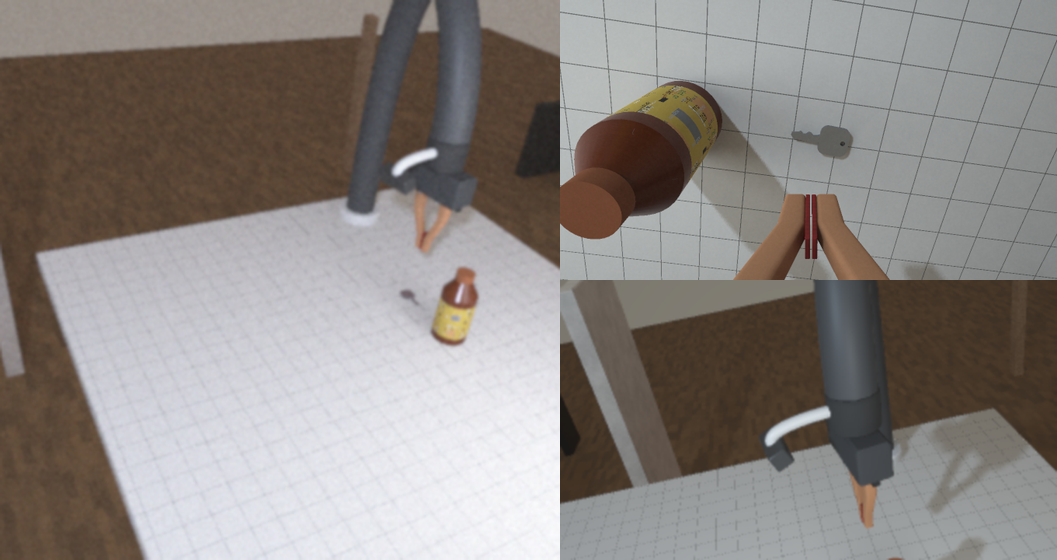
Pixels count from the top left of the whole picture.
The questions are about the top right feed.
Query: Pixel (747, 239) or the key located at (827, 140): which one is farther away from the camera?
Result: Pixel (747, 239).
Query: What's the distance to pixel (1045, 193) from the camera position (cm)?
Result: Roughly 29.4 cm.
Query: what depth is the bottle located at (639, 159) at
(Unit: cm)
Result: Roughly 16.7 cm.
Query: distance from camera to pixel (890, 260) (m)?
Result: Roughly 0.322 m.
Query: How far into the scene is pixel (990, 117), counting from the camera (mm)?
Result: Roughly 268 mm.
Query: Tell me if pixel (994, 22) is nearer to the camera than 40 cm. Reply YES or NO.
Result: YES.
